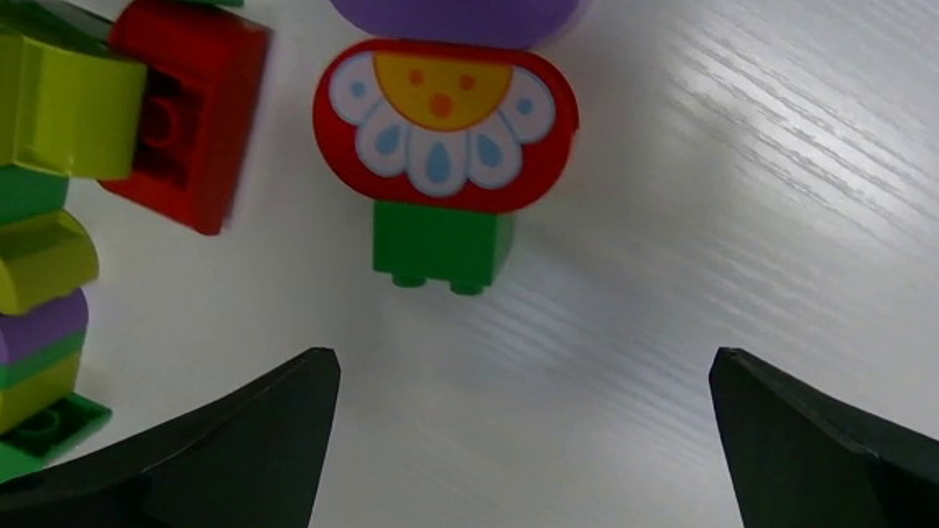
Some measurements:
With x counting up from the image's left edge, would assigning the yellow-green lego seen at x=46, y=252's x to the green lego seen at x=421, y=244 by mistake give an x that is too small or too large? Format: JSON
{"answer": "too small"}
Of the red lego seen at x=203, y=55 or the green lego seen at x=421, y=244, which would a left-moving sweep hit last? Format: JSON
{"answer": "the red lego"}
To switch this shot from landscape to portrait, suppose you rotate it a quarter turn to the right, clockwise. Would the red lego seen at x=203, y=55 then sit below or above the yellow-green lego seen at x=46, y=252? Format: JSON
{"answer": "below"}
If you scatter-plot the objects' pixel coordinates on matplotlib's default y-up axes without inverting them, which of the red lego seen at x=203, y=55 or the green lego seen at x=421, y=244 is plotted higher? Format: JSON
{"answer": "the green lego"}
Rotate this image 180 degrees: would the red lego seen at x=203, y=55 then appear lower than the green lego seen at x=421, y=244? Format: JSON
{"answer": "yes"}
